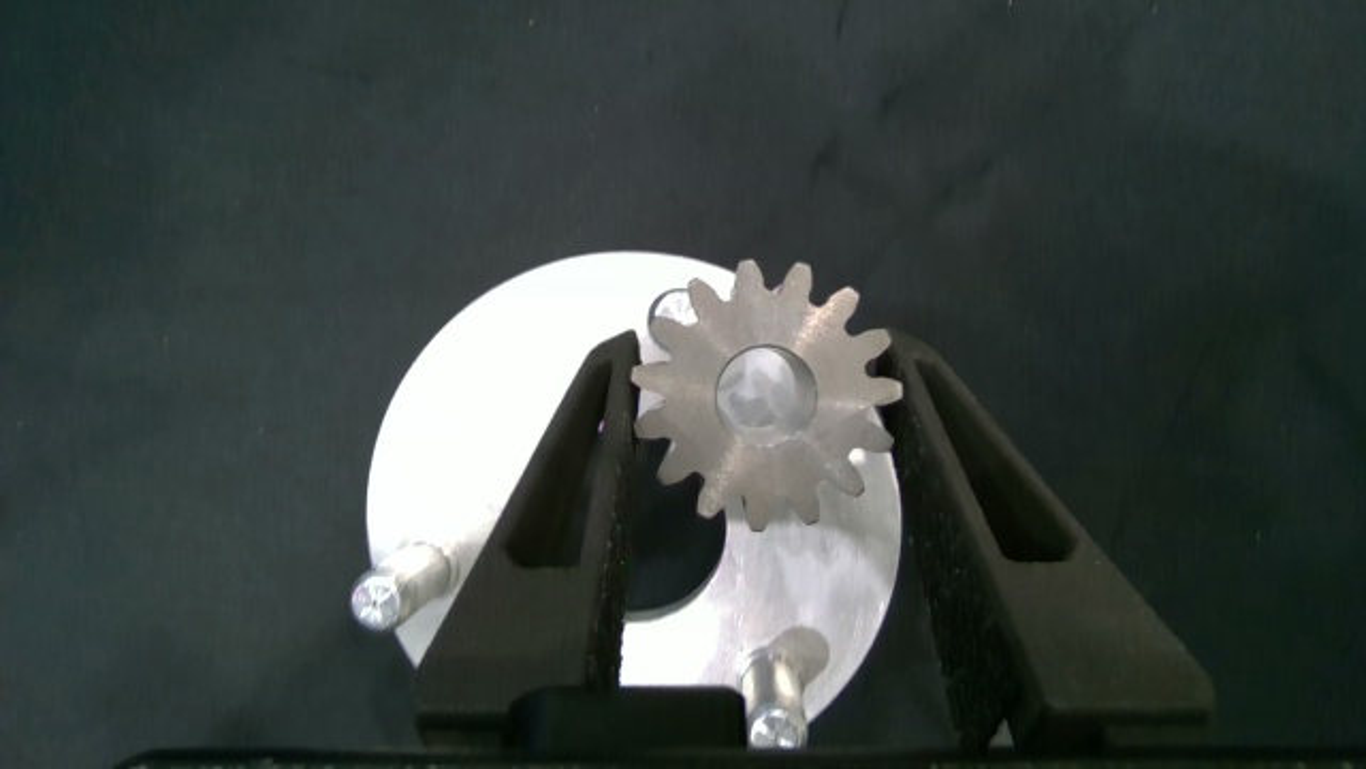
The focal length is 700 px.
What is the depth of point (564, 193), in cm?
17.9
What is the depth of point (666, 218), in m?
0.18
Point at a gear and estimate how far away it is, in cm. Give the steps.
Location: (765, 385)
Edges: (756, 265), (776, 514)
Size in the image = √((776 − 756)² + (514 − 265)²) = 250 px
True size ≈ 3.8 cm
Depth = focal length × true size / size in the image = 700 × 3.8 / 250 = 10.6 cm
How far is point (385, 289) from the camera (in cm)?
18.5
